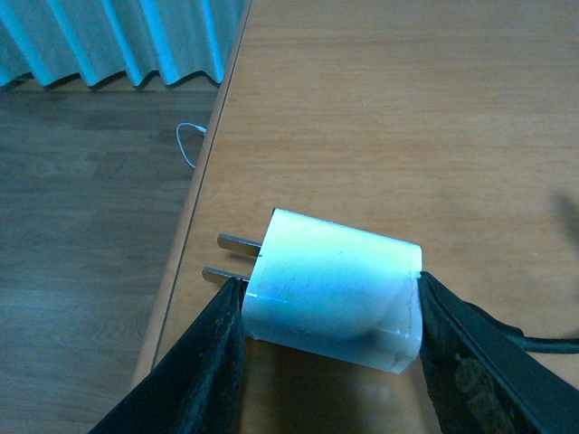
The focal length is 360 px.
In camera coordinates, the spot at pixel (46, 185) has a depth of 0.903 m.
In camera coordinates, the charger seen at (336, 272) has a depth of 0.093 m.
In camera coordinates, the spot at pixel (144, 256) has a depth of 0.761 m.
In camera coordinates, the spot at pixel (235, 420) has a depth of 0.095 m.
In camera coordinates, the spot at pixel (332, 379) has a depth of 0.101 m.
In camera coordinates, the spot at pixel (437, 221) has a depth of 0.139 m.
